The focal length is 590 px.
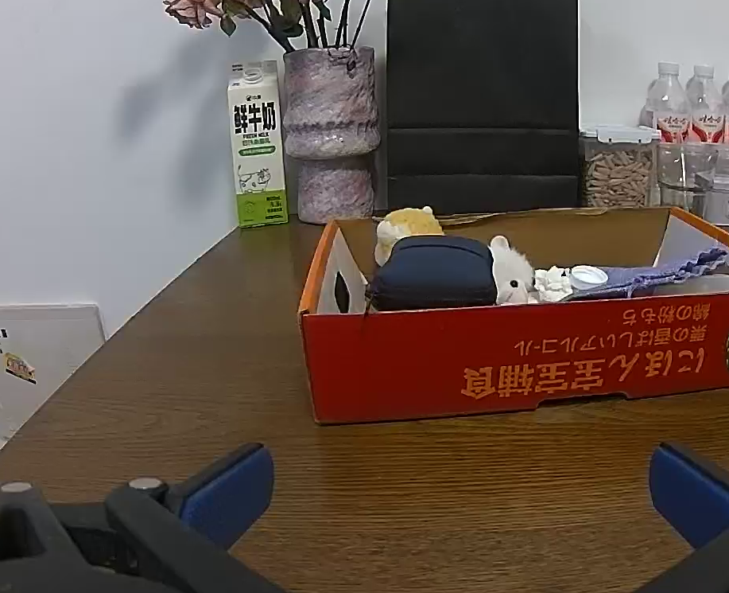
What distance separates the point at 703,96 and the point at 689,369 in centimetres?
63.3

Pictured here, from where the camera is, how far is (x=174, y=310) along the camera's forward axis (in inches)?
21.91

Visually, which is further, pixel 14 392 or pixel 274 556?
pixel 14 392

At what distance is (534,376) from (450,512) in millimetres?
103

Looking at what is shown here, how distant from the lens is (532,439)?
0.319 m

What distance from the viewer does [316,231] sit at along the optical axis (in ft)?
2.629

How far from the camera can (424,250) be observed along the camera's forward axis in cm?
37.2

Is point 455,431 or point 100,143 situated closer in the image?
point 455,431

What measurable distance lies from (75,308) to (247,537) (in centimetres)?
94.7

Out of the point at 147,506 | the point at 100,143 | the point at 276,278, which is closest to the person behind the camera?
the point at 147,506

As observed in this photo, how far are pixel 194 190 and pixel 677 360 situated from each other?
0.816 m

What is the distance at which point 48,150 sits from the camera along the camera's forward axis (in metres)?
0.964

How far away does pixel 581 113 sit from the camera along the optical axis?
825 mm

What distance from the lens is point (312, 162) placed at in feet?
2.628

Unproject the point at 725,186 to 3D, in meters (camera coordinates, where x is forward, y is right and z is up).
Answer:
(0.703, 0.494, 0.156)

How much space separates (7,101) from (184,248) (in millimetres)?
477

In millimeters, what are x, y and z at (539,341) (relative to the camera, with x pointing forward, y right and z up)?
(325, 98, -25)

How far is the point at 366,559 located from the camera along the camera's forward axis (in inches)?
9.76

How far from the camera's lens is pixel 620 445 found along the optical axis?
0.303 m

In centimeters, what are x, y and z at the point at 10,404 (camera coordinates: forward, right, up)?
(117.7, -82.5, -23.9)

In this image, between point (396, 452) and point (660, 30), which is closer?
point (396, 452)

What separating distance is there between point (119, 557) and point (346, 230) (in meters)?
0.463

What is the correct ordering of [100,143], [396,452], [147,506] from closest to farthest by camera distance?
[147,506] → [396,452] → [100,143]
